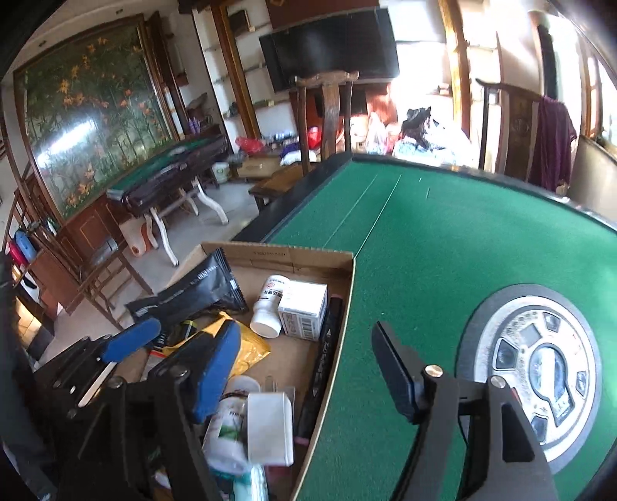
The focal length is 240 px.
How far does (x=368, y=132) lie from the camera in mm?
1532

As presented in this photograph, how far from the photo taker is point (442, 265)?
24.9 centimetres

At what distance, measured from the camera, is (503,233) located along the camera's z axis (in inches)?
10.28

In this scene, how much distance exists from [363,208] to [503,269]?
0.232 m

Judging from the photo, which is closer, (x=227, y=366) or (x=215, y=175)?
(x=227, y=366)

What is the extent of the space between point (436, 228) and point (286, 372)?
26.9 centimetres

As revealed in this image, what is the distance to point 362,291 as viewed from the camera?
0.249 m

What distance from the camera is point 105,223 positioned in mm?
1867

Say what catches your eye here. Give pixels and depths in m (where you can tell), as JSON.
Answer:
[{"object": "green felt table", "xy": [444, 251], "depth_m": 0.265}, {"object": "shallow cardboard box", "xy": [278, 254], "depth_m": 0.266}, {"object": "black pouch", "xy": [193, 293], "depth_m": 0.208}, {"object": "small white carton", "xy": [305, 308], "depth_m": 0.185}, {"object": "round metal dial panel", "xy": [540, 370]}, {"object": "black marker", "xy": [324, 362], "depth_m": 0.180}]

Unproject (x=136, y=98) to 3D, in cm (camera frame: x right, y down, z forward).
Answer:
(-202.4, -194.1, 178.3)

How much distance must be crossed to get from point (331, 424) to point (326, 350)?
0.064 m

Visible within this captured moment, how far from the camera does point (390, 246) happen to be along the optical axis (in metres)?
0.291

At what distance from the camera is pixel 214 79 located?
2.006m

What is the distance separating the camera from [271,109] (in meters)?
2.192

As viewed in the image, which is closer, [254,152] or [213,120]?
[254,152]

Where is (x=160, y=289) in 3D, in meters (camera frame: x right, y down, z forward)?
(-1.044, 0.208, 1.478)

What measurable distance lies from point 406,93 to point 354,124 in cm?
56.9

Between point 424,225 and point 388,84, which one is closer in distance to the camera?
point 424,225
